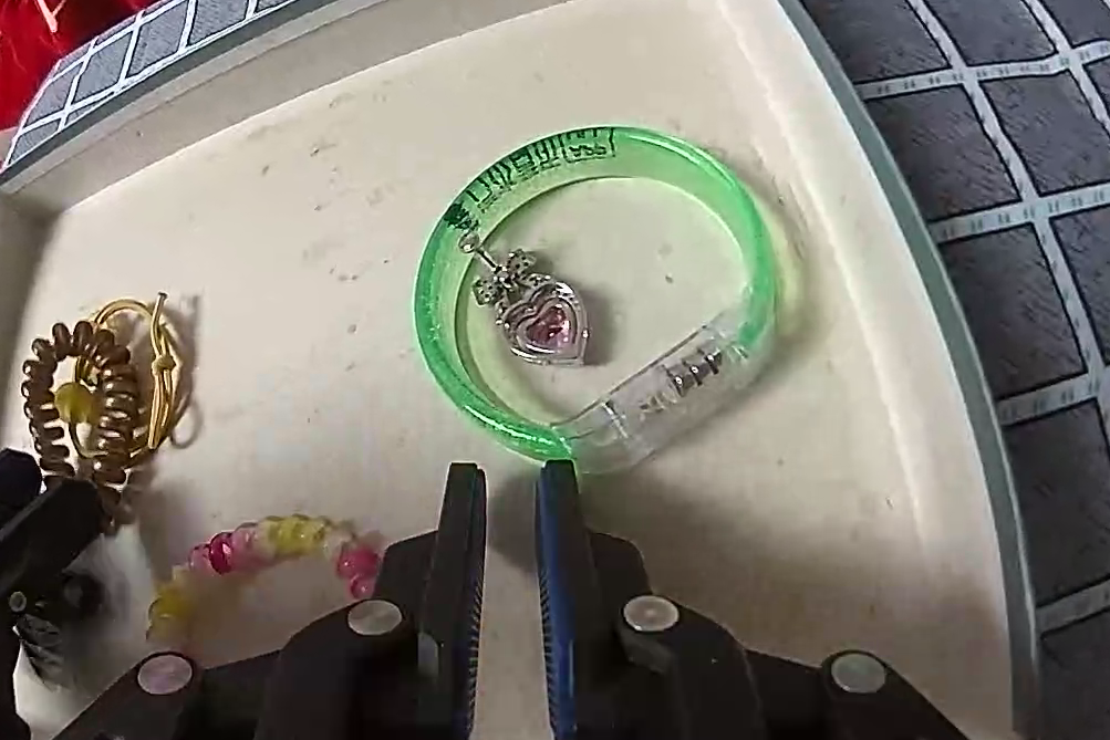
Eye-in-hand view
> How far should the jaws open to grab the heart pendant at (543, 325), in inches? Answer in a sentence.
To grasp the heart pendant at (543, 325), the gripper must open about 0.7 inches.
